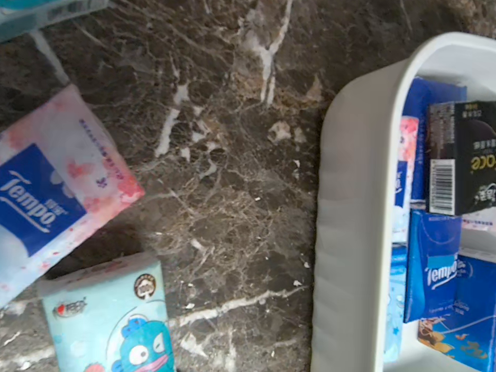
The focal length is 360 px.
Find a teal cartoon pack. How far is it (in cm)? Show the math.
Position in the image: (103, 304)
Edges: (58, 364), (171, 338)
Size in the image = √((171 - 58)² + (364 - 338)²) = 116 px
True size ≈ 5.0 cm
Depth = focal length × true size / size in the image = 360 × 5.0 / 116 = 15.5 cm
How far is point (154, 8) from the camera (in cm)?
18.1
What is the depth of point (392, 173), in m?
0.17
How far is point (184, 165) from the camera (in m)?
0.20
